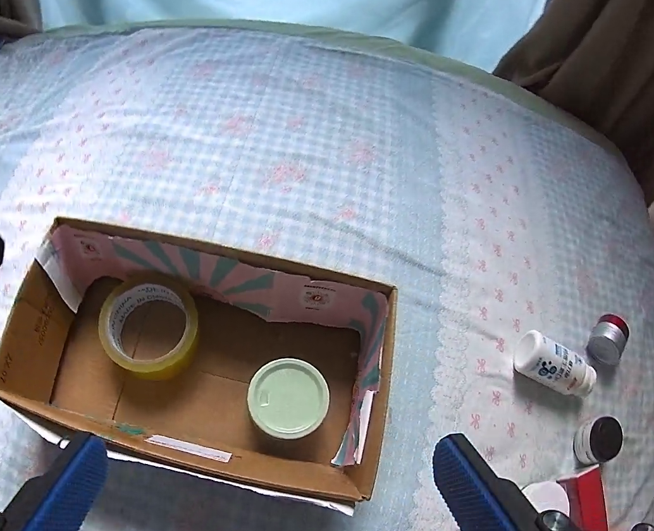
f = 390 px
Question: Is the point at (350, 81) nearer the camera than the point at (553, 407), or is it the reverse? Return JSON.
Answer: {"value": "point at (553, 407)"}

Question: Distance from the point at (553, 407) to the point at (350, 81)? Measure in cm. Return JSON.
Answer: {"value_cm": 54.2}

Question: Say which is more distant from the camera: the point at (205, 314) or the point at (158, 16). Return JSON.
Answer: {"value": "point at (158, 16)"}

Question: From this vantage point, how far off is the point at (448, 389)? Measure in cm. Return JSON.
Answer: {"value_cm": 37.6}

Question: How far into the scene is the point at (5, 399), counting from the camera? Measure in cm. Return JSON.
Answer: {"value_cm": 21.2}

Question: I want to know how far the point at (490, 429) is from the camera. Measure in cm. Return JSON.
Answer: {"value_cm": 36.1}

